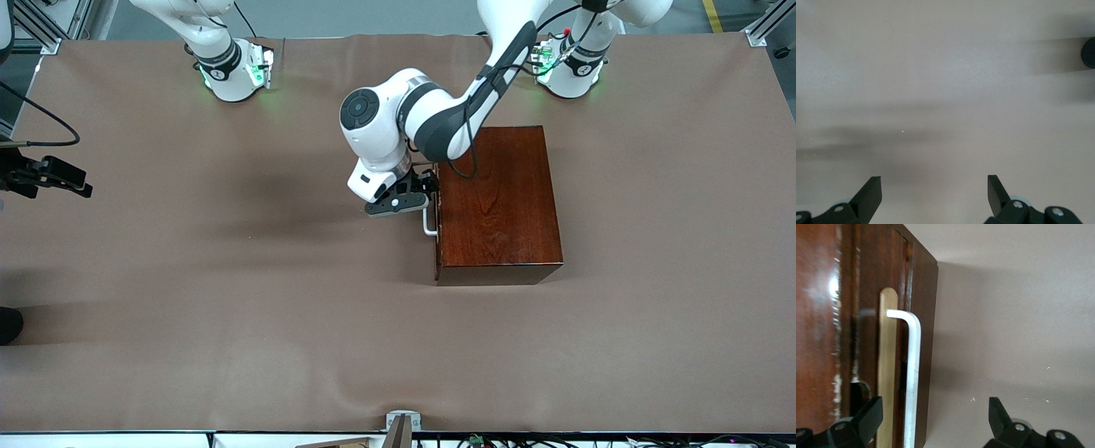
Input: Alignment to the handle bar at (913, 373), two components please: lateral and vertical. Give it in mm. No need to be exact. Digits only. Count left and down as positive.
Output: +21, -28
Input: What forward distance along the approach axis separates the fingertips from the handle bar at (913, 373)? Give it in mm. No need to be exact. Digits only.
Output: 9
